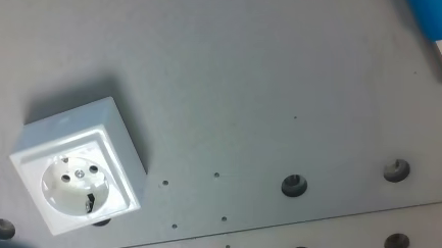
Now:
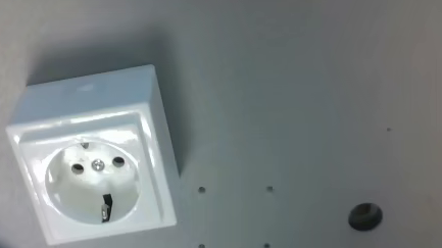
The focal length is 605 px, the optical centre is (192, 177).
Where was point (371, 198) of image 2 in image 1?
[295, 171]
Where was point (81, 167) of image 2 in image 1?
[68, 177]
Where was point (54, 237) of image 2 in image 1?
[55, 229]
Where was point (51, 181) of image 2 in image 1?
[47, 189]
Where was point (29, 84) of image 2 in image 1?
[26, 123]
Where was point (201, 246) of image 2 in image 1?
[174, 226]
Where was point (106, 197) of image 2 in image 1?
[89, 196]
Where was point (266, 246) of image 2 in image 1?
[224, 219]
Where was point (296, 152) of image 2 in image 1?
[229, 144]
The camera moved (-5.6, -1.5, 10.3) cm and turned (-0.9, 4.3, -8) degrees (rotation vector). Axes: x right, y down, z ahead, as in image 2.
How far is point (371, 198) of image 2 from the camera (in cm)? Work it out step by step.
Match in image 1: (295, 171)
Lens distortion: small
With the camera's turn undone = (295, 171) rotated by (0.9, -4.3, 8) degrees = (249, 173)
Parallax in x = 249 - 371 = -122 px
Pixels from centre = 249 - 192 = 57 px
Depth = (focal length * move right - pixels from centre * move ahead) / parallax = (605 * (-5.6) - 57 * 10.3) / (-122) = (-3388 - 587.1) / (-122) = -3975.1 / (-122) = 32.6 cm
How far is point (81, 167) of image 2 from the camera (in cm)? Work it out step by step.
Match in image 1: (68, 177)
Lens distortion: small
With the camera's turn undone = (68, 177) rotated by (0.9, -4.3, 8) degrees = (22, 147)
Parallax in x = 22 - 81 = -59 px
Pixels from centre = 22 - 192 = -170 px
Depth = (focal length * move right - pixels from centre * move ahead) / parallax = (605 * (-5.6) - (-170) * 10.3) / (-59) = (-3388 - (-1751)) / (-59) = -1637 / (-59) = 27.7 cm
